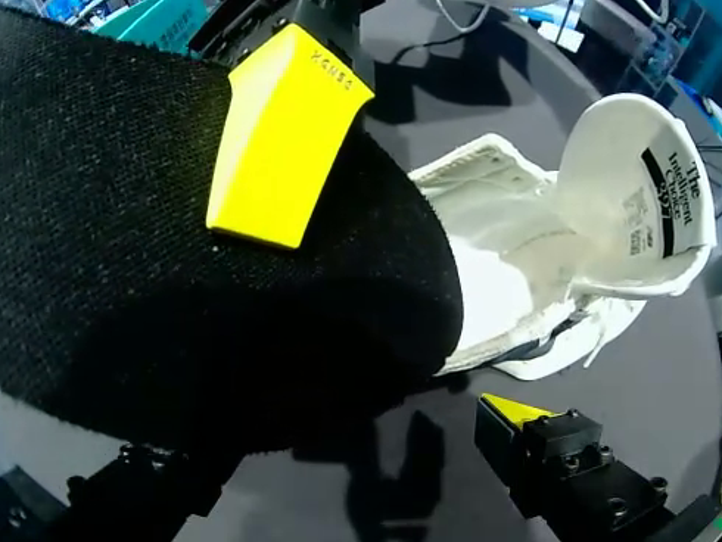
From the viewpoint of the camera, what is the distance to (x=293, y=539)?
0.481ft

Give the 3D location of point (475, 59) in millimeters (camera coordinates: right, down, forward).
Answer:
(146, -285, 325)

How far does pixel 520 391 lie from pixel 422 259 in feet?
0.485

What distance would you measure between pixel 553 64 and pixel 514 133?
0.243 m

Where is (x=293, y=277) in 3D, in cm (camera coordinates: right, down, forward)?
(-1.4, 0.1, 6.2)

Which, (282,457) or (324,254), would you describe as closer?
(324,254)

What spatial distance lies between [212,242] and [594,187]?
0.128 meters

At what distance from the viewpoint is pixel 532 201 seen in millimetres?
128

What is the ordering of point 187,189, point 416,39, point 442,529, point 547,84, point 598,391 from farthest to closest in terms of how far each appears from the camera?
point 416,39, point 547,84, point 598,391, point 442,529, point 187,189

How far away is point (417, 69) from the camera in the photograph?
1.023 feet

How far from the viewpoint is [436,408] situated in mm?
179

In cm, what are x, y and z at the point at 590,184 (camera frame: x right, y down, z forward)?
(8.9, -3.6, 9.5)

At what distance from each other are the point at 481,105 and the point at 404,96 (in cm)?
8.3

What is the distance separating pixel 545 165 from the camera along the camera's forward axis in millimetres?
250

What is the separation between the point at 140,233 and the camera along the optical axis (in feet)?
0.130

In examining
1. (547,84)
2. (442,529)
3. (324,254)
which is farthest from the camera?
(547,84)

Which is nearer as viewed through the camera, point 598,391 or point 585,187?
point 585,187

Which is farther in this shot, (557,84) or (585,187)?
(557,84)

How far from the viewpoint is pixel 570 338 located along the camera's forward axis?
150mm

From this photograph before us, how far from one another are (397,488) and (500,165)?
0.189 meters

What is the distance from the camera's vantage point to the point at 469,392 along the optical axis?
0.595 feet

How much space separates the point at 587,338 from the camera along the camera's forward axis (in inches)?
5.86

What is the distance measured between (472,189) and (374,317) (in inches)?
3.30
